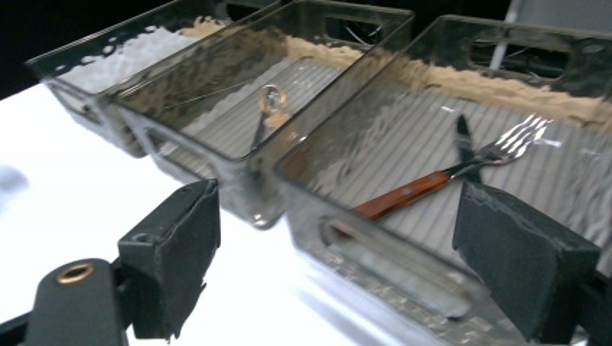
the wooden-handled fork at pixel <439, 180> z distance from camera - 9.8in
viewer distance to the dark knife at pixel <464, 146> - 11.0in
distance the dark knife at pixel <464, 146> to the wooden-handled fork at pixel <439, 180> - 2.2in
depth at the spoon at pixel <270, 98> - 14.7in
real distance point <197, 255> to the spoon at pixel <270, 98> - 12.4in
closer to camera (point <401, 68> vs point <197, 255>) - Point <197, 255>
